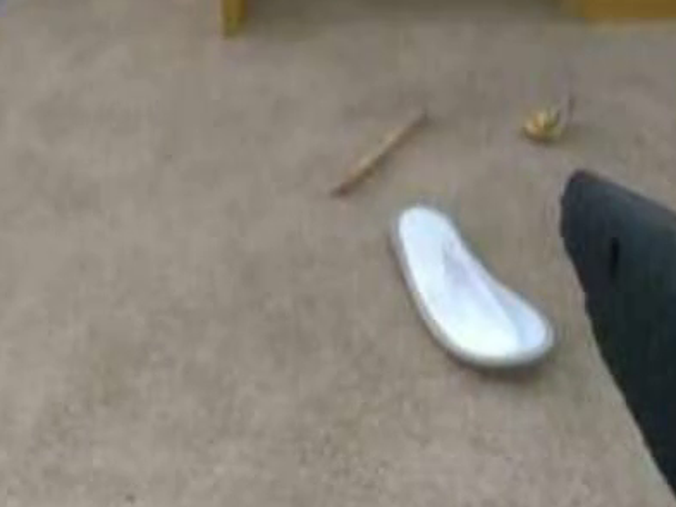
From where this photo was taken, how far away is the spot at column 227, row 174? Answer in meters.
1.175
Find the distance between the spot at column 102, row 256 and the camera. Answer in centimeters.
101.5
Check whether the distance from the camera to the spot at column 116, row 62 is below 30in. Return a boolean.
false
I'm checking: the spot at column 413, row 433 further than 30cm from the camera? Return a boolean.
true
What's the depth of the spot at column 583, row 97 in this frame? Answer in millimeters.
1377
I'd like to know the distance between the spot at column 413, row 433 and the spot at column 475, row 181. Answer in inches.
17.0
